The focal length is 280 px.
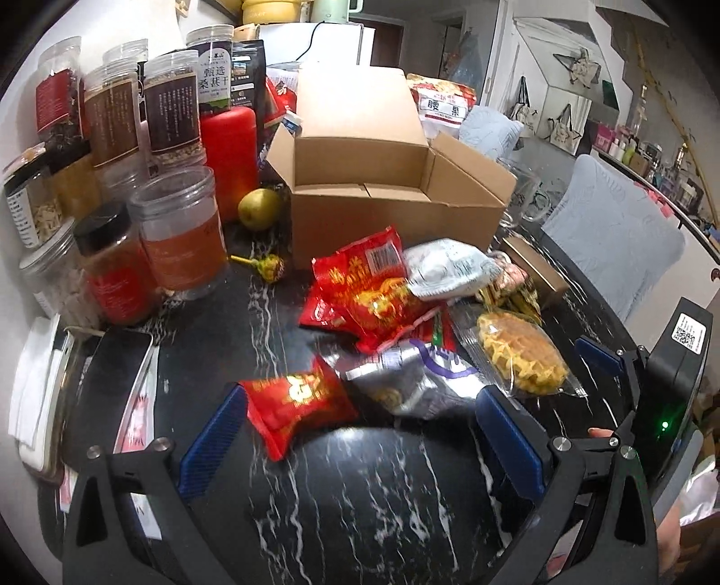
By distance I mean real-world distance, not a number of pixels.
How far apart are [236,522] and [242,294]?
0.201m

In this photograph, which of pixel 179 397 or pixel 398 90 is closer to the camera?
pixel 179 397

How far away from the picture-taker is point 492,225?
284 millimetres

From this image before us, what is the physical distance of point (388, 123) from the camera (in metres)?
0.413

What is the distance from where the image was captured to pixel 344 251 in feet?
0.716

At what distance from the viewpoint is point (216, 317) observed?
9.06 inches

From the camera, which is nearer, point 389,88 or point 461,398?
point 461,398

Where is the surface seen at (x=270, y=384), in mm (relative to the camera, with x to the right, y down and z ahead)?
(-54, 49, 159)

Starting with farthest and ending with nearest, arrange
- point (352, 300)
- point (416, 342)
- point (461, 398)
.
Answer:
1. point (352, 300)
2. point (416, 342)
3. point (461, 398)

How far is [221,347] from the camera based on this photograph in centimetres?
20.9

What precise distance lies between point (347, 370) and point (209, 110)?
31.2 cm

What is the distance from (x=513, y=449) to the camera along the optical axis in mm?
72

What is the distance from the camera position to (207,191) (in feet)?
0.643

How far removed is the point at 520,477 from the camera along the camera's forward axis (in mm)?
63

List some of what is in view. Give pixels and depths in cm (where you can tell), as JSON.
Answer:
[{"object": "lollipop", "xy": [270, 268], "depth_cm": 25.1}, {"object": "pear", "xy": [259, 209], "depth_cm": 29.6}, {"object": "big red bag", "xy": [365, 293], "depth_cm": 21.0}, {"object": "open cardboard box", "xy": [387, 180], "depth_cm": 46.0}, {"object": "phone", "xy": [108, 392]}, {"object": "small red packet", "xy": [299, 405], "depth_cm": 15.4}]

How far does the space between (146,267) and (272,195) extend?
0.568ft

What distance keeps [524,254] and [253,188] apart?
363mm

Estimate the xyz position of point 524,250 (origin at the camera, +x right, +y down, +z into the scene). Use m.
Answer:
(0.213, -0.069, 0.304)
